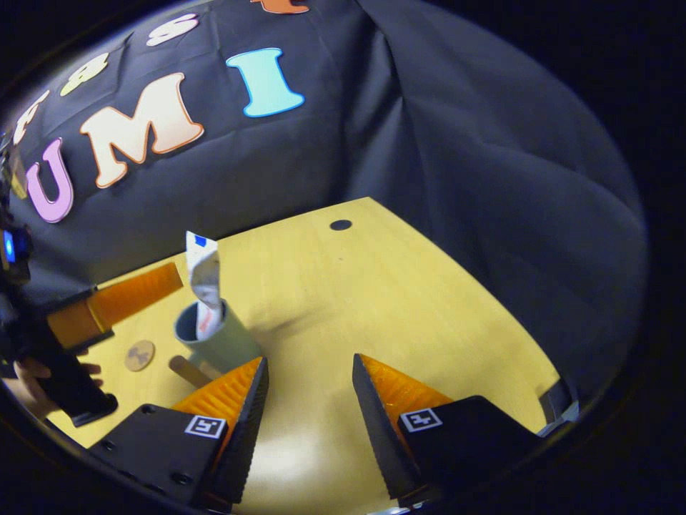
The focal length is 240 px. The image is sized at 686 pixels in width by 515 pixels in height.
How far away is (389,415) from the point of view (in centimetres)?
7.5

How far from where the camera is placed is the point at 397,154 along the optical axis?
67.3cm

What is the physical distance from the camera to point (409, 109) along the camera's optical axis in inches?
22.88

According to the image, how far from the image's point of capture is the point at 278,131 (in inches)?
20.40

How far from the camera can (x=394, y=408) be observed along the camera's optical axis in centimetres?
8.1

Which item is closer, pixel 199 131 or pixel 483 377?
pixel 483 377

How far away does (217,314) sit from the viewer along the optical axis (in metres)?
0.199

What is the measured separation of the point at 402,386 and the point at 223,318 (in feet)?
0.612

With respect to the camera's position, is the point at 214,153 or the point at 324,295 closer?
the point at 324,295

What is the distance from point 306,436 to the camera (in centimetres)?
16.8

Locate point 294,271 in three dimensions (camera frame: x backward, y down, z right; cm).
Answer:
(-42.4, 3.0, -9.1)

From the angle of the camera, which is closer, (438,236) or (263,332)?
(263,332)

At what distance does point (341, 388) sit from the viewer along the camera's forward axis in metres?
0.222

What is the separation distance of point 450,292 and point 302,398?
10.56 inches

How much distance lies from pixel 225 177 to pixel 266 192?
0.131 m

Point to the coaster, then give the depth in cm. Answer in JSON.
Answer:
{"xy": [139, 355], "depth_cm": 24.3}

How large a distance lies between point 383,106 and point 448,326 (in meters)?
0.716

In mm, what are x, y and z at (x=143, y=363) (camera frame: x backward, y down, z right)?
(-232, 204, -324)
